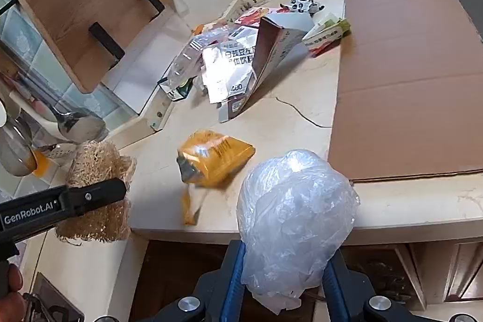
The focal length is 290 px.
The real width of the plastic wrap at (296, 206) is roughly 4.6 cm.
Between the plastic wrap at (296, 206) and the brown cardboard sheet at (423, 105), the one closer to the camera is the plastic wrap.
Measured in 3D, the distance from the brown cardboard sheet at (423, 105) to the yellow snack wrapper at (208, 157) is 20.9 cm.
